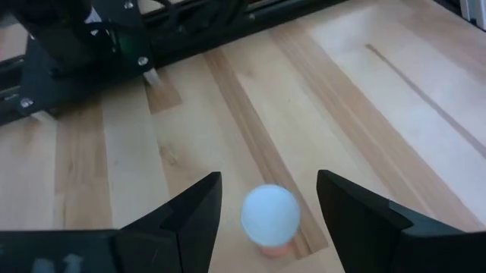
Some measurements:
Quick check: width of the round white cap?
around 0.025 m

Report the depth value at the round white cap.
around 0.104 m

